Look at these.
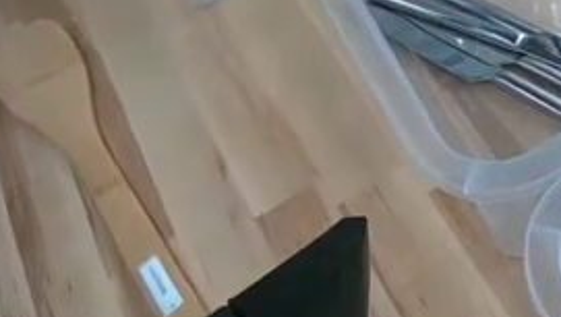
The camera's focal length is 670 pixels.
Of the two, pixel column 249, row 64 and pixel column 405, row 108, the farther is pixel column 249, row 64.
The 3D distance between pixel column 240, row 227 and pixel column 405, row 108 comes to 7.6 inches.
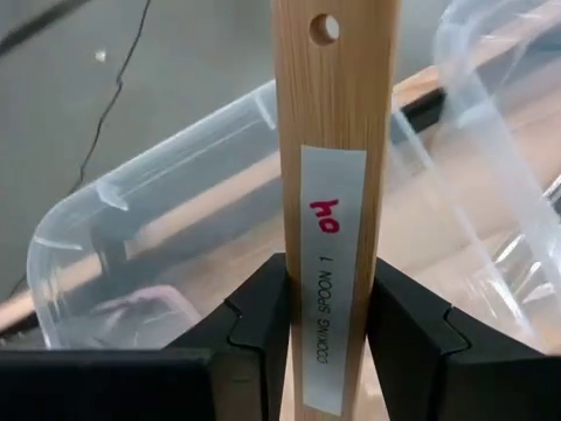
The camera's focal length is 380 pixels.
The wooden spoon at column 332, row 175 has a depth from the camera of 2.9 inches.
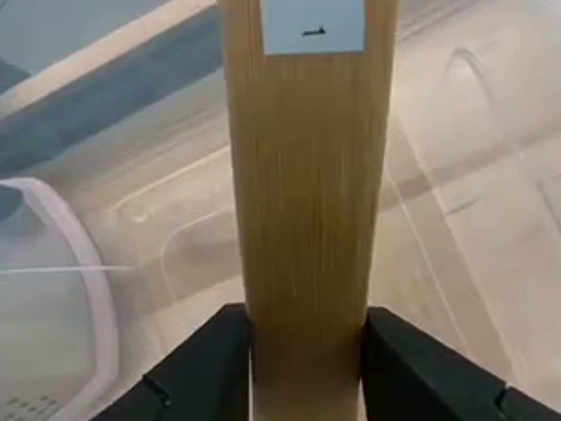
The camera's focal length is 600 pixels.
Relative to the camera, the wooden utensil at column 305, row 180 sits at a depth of 3.3 inches.
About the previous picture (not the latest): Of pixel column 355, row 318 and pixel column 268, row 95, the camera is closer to pixel column 355, row 318.
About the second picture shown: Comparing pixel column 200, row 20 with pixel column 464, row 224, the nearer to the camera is pixel column 464, row 224.
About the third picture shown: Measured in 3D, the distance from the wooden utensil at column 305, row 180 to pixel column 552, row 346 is 7.9 inches.
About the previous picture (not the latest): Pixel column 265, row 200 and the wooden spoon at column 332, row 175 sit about 9.6 inches from each other.
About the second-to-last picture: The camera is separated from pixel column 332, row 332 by 3.6 inches.
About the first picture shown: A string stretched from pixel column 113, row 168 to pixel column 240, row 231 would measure 4.0 inches.
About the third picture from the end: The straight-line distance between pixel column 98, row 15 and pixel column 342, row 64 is 7.8 inches.
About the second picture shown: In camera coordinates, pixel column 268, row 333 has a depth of 2.6 inches.
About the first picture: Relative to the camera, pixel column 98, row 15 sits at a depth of 20.7 inches.
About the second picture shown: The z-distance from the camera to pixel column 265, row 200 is 12.4 inches.
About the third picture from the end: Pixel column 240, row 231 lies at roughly 15.9 inches from the camera.
